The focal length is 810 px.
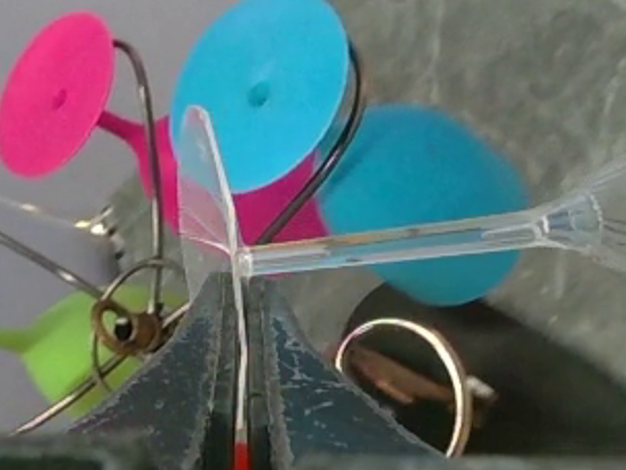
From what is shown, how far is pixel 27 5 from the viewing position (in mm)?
588

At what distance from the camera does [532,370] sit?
523 mm

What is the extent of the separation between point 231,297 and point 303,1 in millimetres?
161

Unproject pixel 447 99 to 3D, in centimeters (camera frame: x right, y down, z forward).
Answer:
(10.3, -10.4, 62.4)

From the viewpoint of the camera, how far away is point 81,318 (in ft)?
1.257

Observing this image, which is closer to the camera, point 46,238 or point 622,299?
point 622,299

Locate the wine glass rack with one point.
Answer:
[128, 326]

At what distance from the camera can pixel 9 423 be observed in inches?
22.54

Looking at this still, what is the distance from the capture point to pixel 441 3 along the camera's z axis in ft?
2.129

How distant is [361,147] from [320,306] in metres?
0.332

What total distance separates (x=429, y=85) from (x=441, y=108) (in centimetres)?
2.3

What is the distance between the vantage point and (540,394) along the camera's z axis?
0.517 metres

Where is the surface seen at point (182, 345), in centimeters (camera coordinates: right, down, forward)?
(-1.8, 1.5, 11.0)

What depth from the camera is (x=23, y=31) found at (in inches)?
23.78

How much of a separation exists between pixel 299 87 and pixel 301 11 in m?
0.027

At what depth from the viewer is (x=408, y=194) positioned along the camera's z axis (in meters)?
0.326

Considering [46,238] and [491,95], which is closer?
[491,95]
